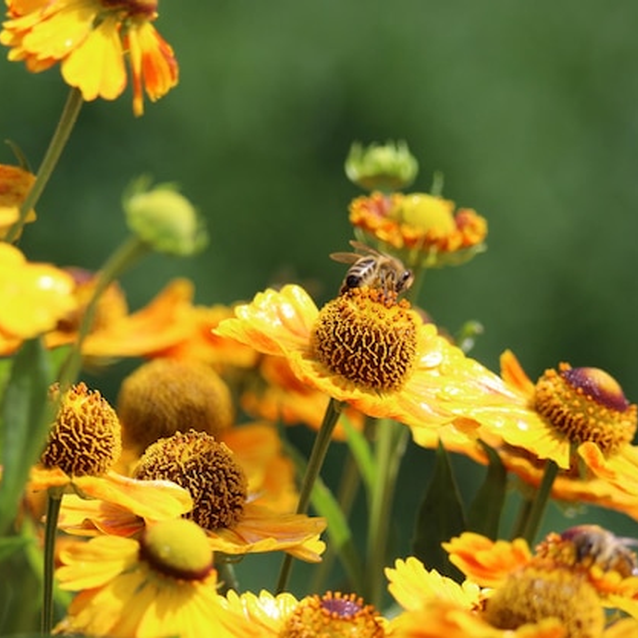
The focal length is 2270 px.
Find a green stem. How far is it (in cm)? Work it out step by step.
Position in the image: (311, 478)
Edge pixels: (277, 592), (334, 400)
Size in the image = sqrt((334 - 277)^2 + (592 - 400)^2) = 200 px
Actual size: about 3.2 cm
Distance from the camera = focal length * actual size / size in the image = 2270 * 3.2 / 200 = 36.3 cm
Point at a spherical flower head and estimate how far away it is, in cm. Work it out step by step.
Position in the image: (418, 228)
Edge pixels: (349, 213), (484, 240)
Size in the image = sqrt((484 - 349)^2 + (240 - 213)^2) = 138 px
Actual size: about 2.7 cm
Distance from the camera = focal length * actual size / size in the image = 2270 * 2.7 / 138 = 44.4 cm
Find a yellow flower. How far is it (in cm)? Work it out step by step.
Position in the image: (364, 352)
Edge pixels: (236, 309), (493, 392)
Size in the image = sqrt((493 - 236)^2 + (392 - 309)^2) = 270 px
Actual size: about 4.7 cm
Distance from the camera = focal length * actual size / size in the image = 2270 * 4.7 / 270 = 39.5 cm
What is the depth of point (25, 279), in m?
0.305
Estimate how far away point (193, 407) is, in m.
0.466
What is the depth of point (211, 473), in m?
0.368
